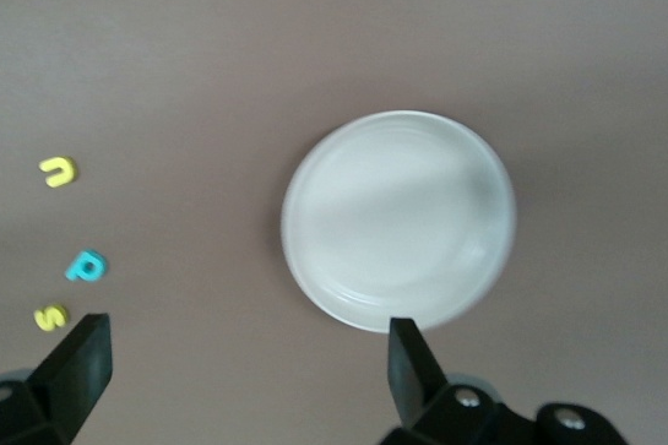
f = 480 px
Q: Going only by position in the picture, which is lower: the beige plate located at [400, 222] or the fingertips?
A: the fingertips
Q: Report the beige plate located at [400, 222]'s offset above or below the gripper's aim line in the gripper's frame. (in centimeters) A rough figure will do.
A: down 3cm
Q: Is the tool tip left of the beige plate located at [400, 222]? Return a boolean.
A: true
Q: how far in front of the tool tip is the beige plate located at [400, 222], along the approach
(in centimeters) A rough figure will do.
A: 26cm
